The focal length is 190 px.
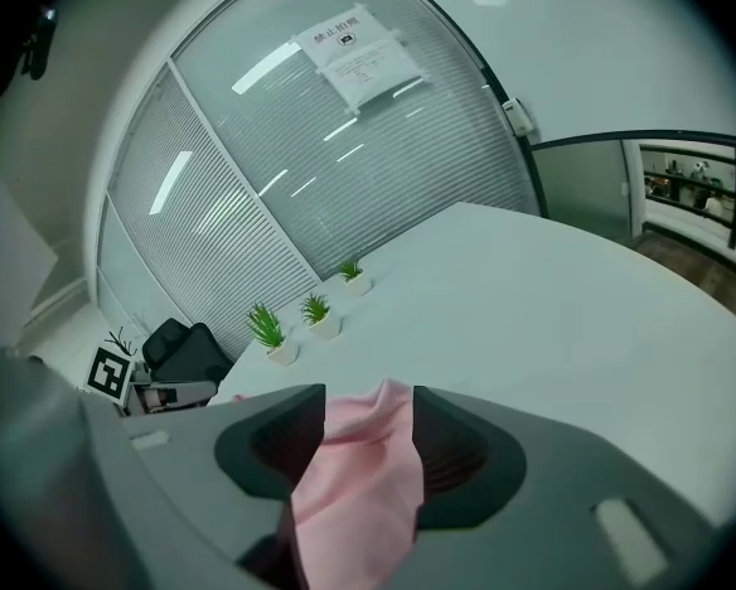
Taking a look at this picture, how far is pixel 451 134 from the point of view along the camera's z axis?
57.7 centimetres

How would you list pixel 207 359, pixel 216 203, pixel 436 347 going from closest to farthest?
pixel 436 347 < pixel 216 203 < pixel 207 359

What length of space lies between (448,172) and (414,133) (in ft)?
0.67

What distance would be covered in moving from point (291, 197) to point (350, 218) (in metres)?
0.27

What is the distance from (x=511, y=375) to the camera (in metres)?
0.13

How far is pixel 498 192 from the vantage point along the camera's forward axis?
66.3 centimetres

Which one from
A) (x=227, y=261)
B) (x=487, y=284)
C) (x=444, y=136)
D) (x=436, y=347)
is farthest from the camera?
(x=227, y=261)

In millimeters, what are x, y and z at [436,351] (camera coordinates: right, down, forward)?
(75, 62, 198)

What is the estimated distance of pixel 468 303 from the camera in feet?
0.74

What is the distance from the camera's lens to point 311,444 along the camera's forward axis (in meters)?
0.08

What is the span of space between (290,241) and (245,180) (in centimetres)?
34.4

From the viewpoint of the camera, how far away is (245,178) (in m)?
0.67

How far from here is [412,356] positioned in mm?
213

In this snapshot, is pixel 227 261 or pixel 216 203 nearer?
pixel 216 203

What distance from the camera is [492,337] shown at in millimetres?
168

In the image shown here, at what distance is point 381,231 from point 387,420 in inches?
29.04

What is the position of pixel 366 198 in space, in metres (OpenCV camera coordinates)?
(-0.008, -0.391, 0.725)

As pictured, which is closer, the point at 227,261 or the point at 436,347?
the point at 436,347

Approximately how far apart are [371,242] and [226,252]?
75.6 cm

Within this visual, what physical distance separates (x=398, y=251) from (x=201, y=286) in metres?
1.21

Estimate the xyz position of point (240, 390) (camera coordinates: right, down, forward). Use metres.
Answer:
(-0.339, 0.251, 0.420)

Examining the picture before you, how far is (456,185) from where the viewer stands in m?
0.67

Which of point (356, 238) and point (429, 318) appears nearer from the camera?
point (429, 318)
